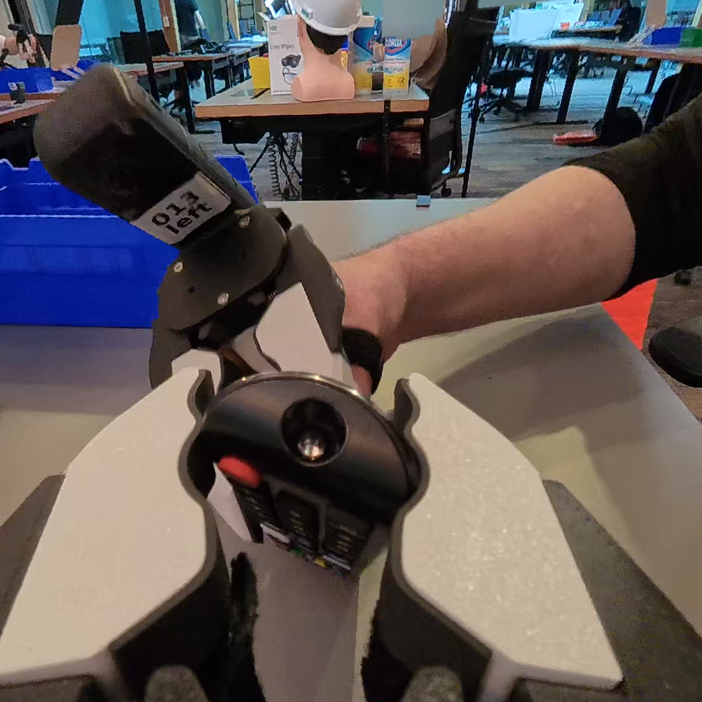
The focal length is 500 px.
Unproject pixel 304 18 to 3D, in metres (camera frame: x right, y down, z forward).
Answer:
(-0.150, -0.941, 1.582)

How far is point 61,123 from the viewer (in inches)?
6.93

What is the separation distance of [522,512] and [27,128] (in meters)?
3.21

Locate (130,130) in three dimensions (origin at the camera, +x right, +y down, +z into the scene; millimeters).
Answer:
(-78, -75, 179)

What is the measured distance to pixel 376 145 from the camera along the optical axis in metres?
2.29

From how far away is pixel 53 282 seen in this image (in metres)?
0.41

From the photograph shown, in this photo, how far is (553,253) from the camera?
356 millimetres

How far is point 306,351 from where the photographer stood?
0.646 feet

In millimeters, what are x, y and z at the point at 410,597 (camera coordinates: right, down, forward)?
(8, 34, 66)

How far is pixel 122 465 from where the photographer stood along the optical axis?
86 millimetres

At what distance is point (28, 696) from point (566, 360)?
406 millimetres

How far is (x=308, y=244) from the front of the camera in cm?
22.4

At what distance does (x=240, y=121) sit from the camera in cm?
182.6

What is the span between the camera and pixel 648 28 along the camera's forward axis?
14.248 ft

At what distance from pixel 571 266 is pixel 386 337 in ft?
0.50
